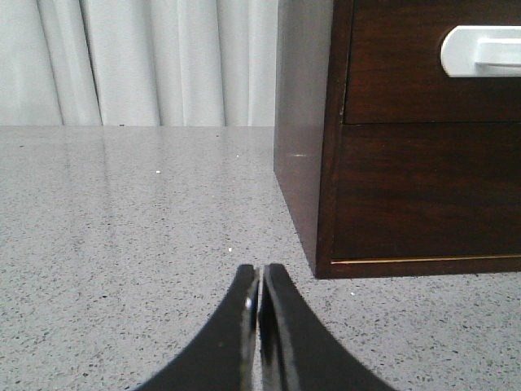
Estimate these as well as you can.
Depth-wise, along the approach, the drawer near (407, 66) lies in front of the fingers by 15.8 centimeters.
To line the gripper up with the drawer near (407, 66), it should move 9.2 centimeters right and 5.0 centimeters up.
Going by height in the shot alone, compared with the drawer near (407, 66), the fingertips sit lower.
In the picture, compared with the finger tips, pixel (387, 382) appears lower.
